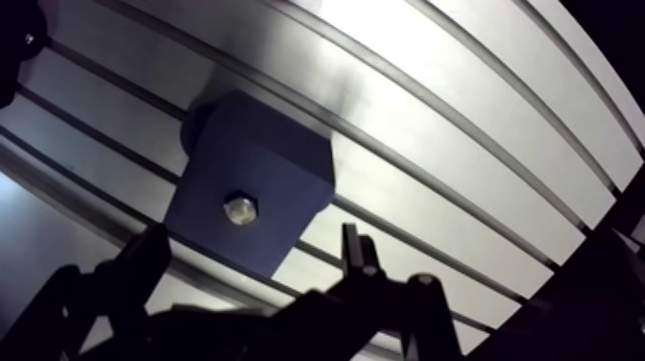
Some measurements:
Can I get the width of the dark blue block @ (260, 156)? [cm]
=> Probably around 7.2 centimeters.
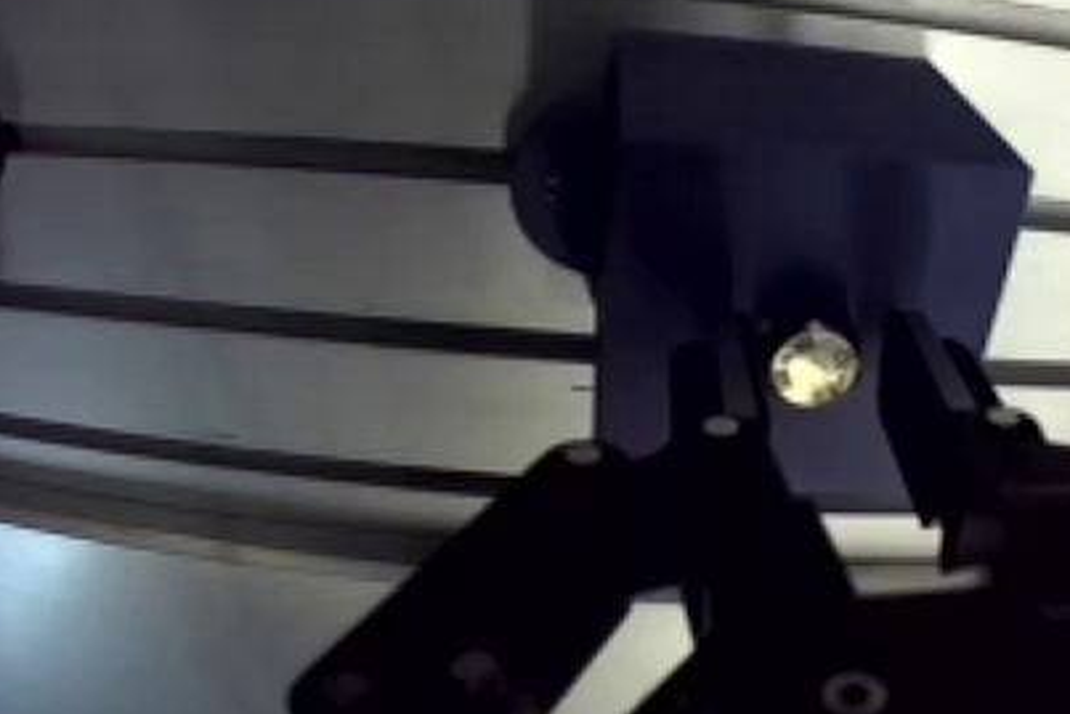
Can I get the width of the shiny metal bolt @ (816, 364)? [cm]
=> Probably around 1.6 centimeters.
